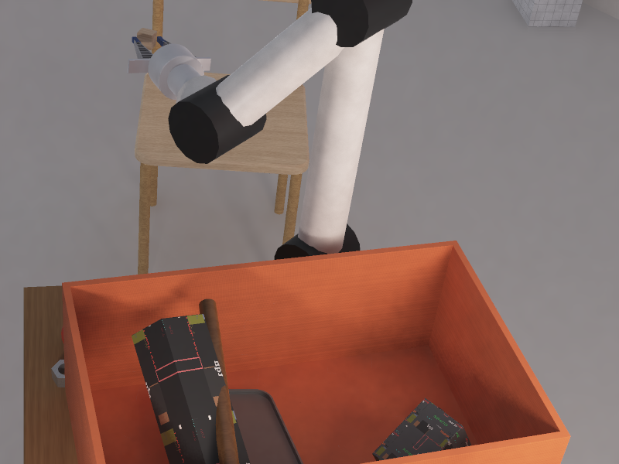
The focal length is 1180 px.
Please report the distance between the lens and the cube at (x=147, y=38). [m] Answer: 1.9
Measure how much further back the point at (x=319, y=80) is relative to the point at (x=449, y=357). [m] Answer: 2.3
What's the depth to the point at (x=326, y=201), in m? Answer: 1.8
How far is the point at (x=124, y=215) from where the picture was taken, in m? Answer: 3.5
